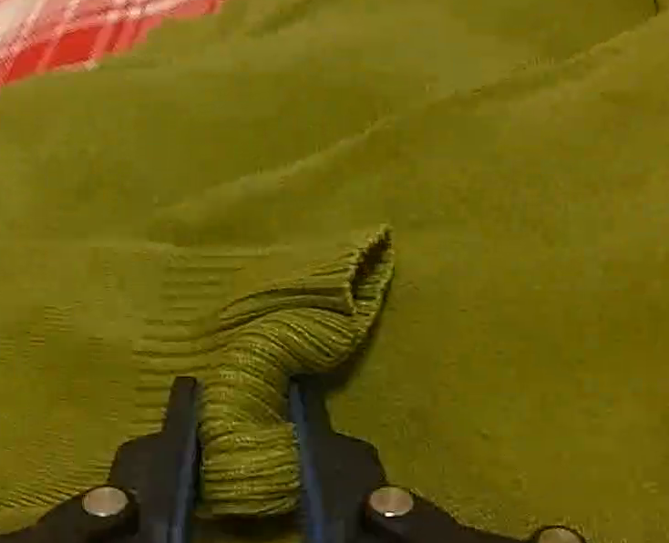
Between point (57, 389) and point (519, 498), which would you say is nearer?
point (519, 498)

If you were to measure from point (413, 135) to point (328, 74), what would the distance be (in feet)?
0.132

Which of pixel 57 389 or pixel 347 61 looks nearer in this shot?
pixel 57 389

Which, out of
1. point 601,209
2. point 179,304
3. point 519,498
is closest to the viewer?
point 519,498

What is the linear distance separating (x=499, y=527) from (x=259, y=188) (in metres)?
0.108

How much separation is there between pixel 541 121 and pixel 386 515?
104mm

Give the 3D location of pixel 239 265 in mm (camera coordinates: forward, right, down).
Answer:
(143, -24, -1)

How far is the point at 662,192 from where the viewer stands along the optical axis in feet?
0.377

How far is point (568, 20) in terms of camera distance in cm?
15.2

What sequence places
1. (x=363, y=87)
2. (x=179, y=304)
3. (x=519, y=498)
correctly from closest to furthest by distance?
(x=519, y=498)
(x=179, y=304)
(x=363, y=87)

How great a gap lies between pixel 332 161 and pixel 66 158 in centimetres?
11.1

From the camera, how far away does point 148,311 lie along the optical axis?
14.3 cm

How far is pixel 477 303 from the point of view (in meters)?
0.120

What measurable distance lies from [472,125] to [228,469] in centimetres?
10.4

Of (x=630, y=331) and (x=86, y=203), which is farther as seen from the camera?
(x=86, y=203)

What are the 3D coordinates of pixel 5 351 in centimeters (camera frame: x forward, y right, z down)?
(14.8, -9.9, 2.6)

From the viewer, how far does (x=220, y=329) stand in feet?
0.434

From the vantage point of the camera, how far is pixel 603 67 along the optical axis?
138 millimetres

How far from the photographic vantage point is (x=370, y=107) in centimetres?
15.8

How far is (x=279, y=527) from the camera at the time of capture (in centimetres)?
11.2

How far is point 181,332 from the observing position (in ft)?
0.447

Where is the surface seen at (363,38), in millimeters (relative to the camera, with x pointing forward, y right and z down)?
(174, 11, -76)

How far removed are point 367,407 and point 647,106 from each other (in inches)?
4.12
